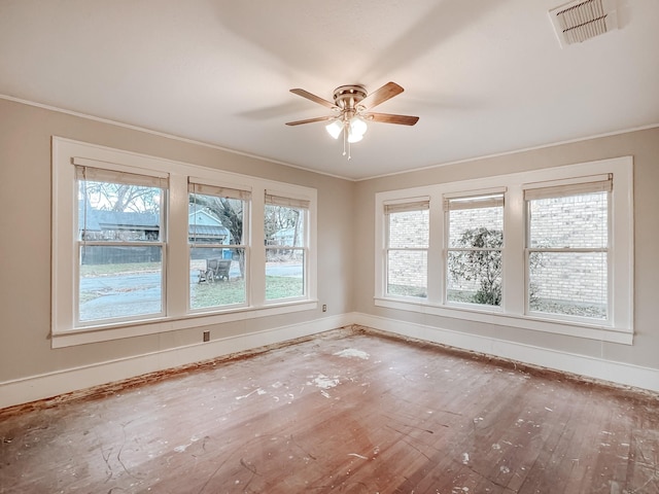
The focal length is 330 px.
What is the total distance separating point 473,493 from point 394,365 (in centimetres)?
205

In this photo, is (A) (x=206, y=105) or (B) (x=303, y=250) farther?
(B) (x=303, y=250)

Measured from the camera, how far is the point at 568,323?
373 cm

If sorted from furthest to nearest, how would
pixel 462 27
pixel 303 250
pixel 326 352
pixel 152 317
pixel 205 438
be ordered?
pixel 303 250, pixel 326 352, pixel 152 317, pixel 205 438, pixel 462 27

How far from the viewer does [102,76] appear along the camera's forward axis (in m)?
2.44

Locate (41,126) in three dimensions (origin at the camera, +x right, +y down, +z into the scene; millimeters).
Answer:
(-2610, -1097, 2949)

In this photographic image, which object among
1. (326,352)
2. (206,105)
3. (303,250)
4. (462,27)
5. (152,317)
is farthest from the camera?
(303,250)

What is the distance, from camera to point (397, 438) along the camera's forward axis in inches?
94.3

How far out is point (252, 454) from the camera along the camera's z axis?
219 cm

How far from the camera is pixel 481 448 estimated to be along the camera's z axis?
2289mm

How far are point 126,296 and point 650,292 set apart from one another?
5.43 metres

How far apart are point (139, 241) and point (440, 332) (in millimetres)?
4141

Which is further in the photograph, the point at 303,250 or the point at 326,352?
the point at 303,250

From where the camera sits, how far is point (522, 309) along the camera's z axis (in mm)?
4078

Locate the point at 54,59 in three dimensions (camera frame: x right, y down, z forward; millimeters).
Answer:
(-1878, -1281, 2217)

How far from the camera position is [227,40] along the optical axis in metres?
2.02

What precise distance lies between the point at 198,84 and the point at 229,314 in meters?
2.72

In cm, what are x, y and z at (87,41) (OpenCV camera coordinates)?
(-151, -128, 203)

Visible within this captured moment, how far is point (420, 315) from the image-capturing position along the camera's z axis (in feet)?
16.5

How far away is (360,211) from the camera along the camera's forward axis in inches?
231

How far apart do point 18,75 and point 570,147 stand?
530 cm

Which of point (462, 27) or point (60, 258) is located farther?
point (60, 258)

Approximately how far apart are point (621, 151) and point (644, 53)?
1790mm
